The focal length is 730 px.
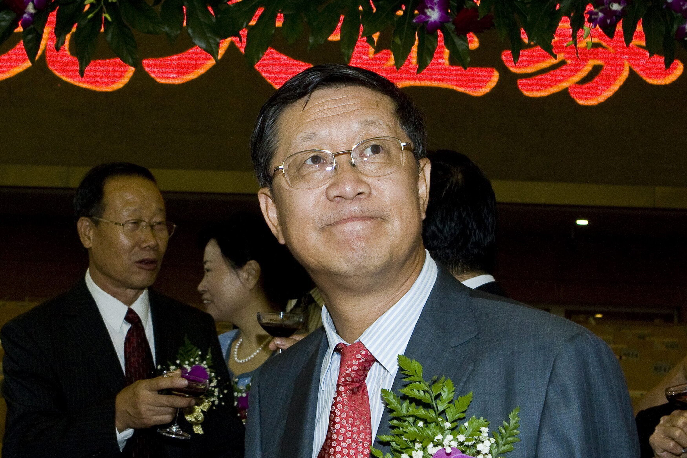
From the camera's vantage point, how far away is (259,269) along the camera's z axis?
11.4 feet

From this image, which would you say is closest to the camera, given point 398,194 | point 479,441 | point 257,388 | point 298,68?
point 479,441

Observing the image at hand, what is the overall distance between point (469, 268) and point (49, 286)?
923 centimetres

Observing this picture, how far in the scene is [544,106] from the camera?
316 inches

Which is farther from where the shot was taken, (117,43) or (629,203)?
(629,203)

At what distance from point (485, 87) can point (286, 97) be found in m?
6.81

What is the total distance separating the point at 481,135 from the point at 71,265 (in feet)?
19.5

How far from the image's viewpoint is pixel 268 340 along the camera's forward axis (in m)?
3.34

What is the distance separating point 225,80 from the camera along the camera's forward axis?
26.2 ft

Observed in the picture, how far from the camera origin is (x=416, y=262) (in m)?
1.48

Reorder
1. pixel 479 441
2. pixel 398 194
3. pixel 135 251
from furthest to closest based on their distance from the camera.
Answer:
pixel 135 251, pixel 398 194, pixel 479 441

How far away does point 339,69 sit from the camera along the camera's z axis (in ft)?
5.13

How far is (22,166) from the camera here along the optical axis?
7965 mm

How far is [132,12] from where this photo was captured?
1445 mm

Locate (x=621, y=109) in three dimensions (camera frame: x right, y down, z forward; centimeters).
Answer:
(305, -131, 802)

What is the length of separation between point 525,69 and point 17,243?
7161 millimetres

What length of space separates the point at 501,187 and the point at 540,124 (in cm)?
81

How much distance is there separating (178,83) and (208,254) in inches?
192

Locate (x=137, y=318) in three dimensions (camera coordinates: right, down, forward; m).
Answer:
(-0.75, 0.33, 2.67)

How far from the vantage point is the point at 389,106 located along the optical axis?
1543mm

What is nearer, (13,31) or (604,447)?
(604,447)

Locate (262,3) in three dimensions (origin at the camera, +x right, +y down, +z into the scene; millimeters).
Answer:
(-166, -461, 1493)

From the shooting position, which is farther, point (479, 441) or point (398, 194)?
point (398, 194)
